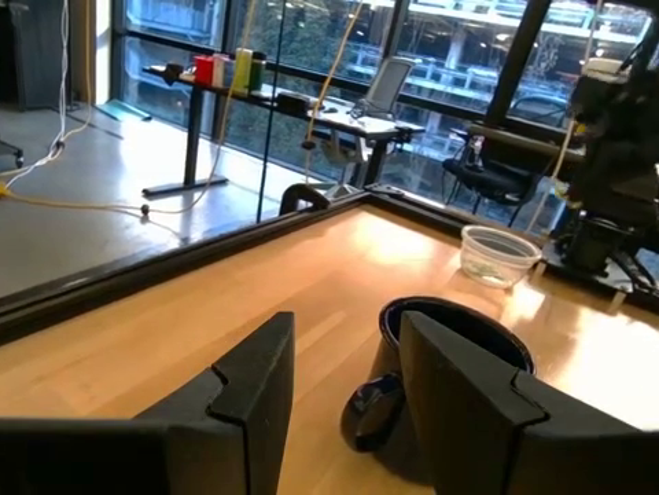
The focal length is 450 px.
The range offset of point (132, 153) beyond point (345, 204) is 8.6 feet.
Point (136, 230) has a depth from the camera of 7.6 feet.
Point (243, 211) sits 9.5 feet from the camera.
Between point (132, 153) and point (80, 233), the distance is 4.8 feet.
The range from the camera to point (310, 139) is 7.7 feet.
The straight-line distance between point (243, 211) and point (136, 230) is 2.5 feet.
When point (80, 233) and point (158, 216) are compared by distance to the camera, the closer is point (80, 233).
